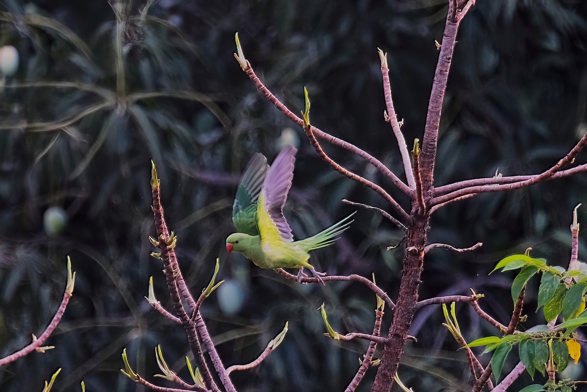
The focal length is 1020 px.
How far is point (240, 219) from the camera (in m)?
2.372
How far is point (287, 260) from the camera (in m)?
2.160
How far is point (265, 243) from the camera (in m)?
2.162
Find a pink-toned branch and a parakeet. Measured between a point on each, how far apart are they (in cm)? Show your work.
Pink-toned branch: pixel (327, 135), depth ≈ 178.3 cm
Parakeet: pixel (270, 218), depth ≈ 217.5 cm
Difference in the image plane ≈ 18.7 cm
Depth difference = 217.5 - 178.3 = 39.2 cm
Total distance = sqrt(difference in the image plane^2 + depth difference^2) = sqrt(18.7^2 + 39.2^2) = 43.4 cm
